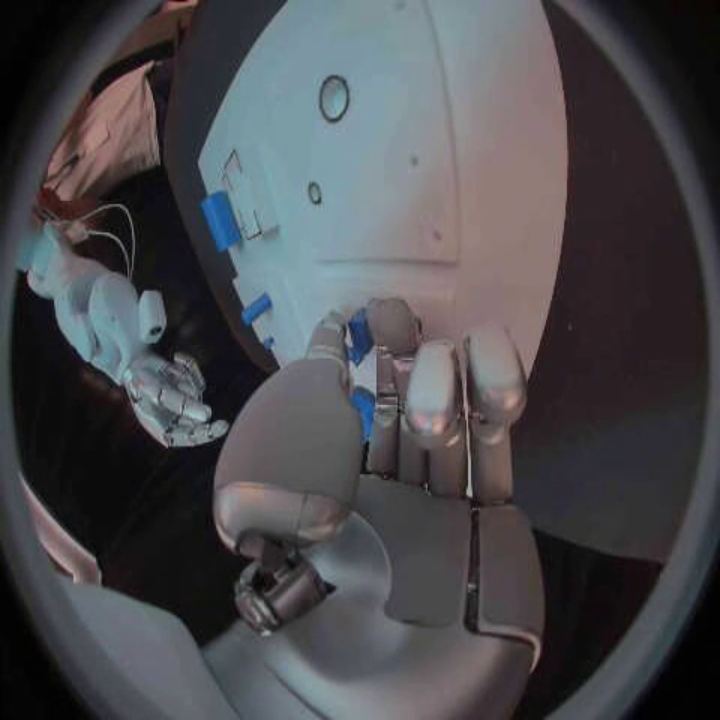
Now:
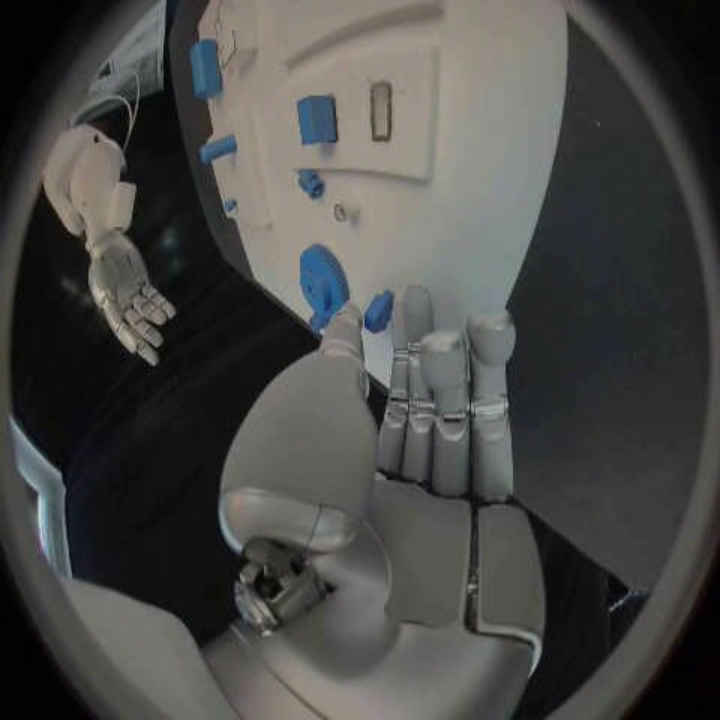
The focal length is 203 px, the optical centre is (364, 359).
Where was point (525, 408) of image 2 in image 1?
[536, 479]
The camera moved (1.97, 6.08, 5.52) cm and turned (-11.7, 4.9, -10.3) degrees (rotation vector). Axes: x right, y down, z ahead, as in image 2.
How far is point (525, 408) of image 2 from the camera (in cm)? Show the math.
Match in image 1: (536, 479)
Lens distortion: too large to triangulate
Estimated depth ≈ 12.1 cm
